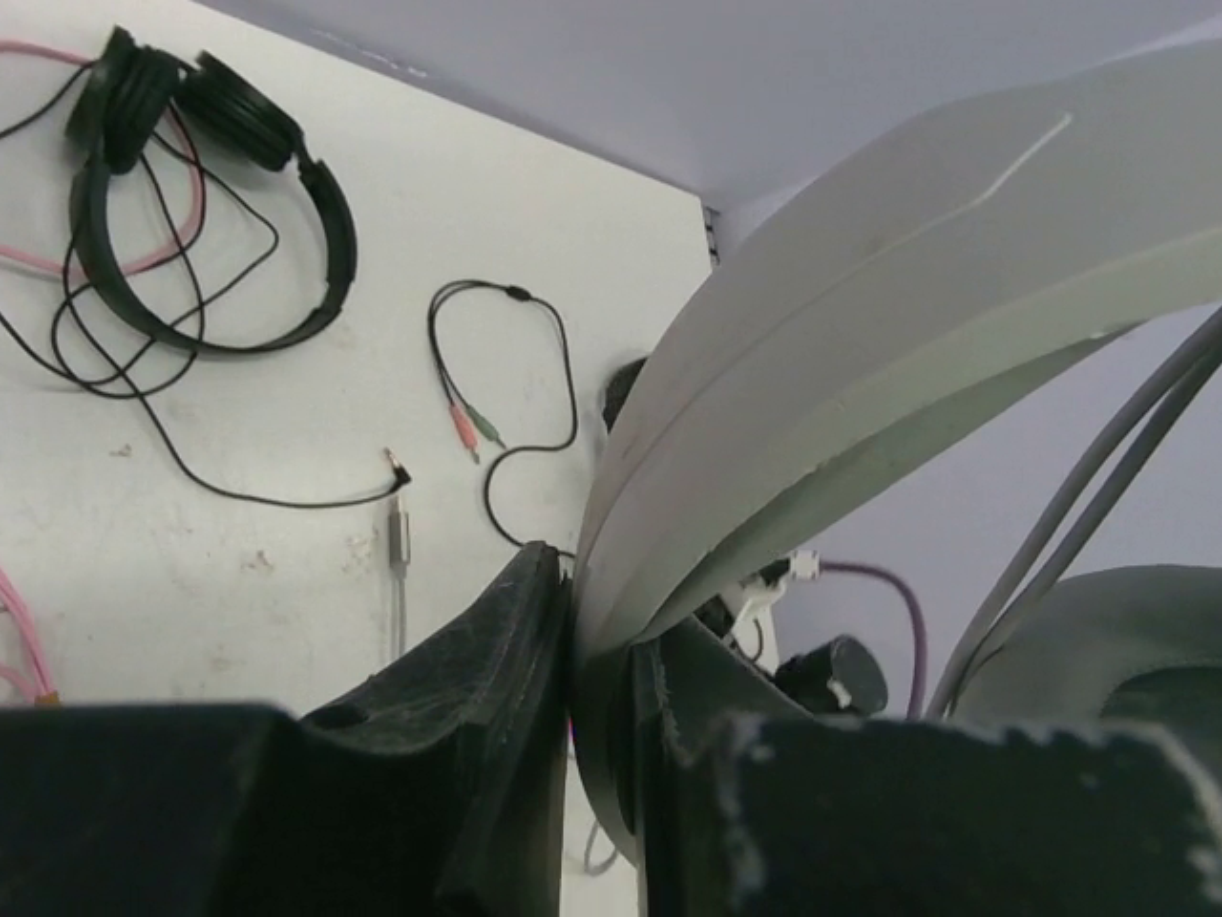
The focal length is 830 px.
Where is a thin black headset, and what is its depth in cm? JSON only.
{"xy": [144, 77], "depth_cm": 40.4}
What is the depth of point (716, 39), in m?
0.641
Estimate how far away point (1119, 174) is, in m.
0.073
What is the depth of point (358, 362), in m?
0.556
